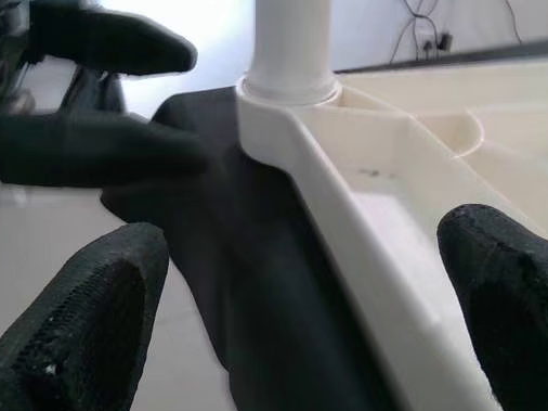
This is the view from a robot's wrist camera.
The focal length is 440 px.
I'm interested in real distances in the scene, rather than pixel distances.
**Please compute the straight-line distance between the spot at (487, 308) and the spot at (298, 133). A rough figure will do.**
Approximately 18 cm.

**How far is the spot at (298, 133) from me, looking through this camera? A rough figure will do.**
25 cm from the camera.

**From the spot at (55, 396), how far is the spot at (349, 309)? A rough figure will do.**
approx 15 cm

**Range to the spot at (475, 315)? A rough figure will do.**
Roughly 9 cm from the viewpoint.

